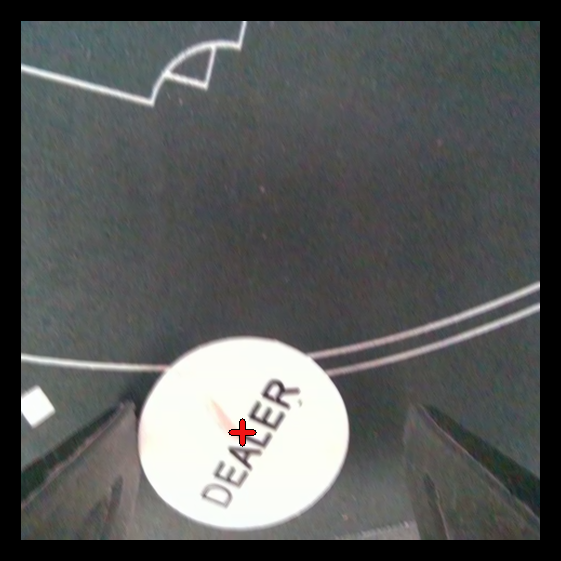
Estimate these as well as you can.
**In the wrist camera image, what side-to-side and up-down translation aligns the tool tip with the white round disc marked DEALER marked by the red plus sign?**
left by 0.7 centimetres; down by 0.1 centimetres

